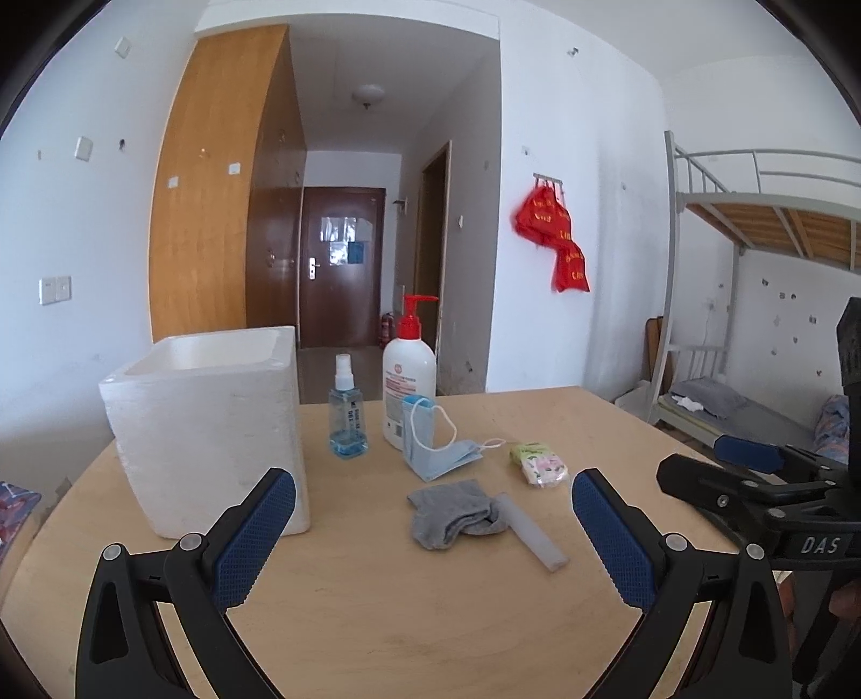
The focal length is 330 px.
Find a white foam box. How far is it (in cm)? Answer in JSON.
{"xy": [210, 424], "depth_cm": 20.4}
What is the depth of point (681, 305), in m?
1.957
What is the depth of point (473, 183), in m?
1.802
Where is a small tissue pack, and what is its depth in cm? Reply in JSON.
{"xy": [540, 463], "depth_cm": 36.4}
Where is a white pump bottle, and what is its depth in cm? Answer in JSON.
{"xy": [408, 376], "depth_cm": 38.8}
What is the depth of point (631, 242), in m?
1.867
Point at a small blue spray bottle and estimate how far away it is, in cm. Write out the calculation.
Location: (347, 414)
Endpoints: (329, 407), (362, 404)
Apparent size = √((362 − 329)² + (407 − 404)²) = 33 px
Physical size ≈ 4.1 cm
Distance from the camera = focal length × physical size / apparent size = 330 × 4.1 / 33 = 41.0 cm
